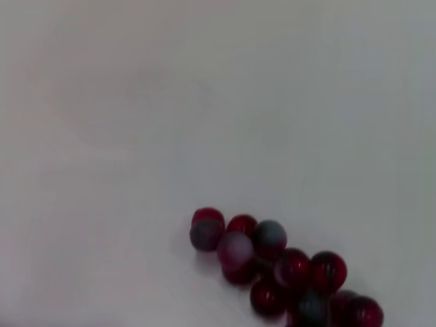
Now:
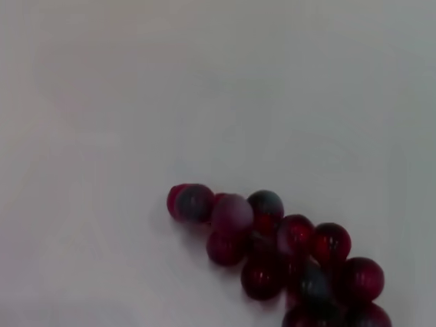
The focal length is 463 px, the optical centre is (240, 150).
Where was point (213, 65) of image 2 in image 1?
[239, 103]
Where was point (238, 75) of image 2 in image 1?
[262, 112]
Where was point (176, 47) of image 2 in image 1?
[206, 86]
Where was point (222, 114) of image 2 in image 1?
[249, 149]
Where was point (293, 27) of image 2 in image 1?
[312, 66]
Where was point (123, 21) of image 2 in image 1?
[158, 64]
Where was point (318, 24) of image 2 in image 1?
[335, 63]
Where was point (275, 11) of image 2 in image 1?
[295, 51]
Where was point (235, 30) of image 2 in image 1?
[258, 70]
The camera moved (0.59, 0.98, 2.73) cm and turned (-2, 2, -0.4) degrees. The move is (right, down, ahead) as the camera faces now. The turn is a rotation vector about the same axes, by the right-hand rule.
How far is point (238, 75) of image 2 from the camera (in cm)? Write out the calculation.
Match in image 1: (262, 112)
Lens distortion: small
Without the rotation = (262, 112) rotated by (2, -2, 0.4) degrees = (246, 96)
Disparity in y = 96 - 75 = 21 px
Pixels from centre = 96 - 150 = -54 px
Depth = (focal length * move down - pixels from centre * move ahead) / disparity = (463 * 0.98 - (-54) * 2.73) / 21 = (453.74 - (-147.42)) / 21 = 601.16 / 21 = 28.6 cm
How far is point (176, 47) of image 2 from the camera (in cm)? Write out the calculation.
Match in image 1: (206, 86)
Lens distortion: small
Without the rotation = (206, 86) rotated by (2, -2, 0.4) degrees = (190, 69)
Disparity in y = 69 - 47 = 22 px
Pixels from centre = 69 - 150 = -81 px
Depth = (focal length * move down - pixels from centre * move ahead) / disparity = (463 * 0.98 - (-81) * 2.73) / 22 = (453.74 - (-221.13)) / 22 = 674.87 / 22 = 30.7 cm
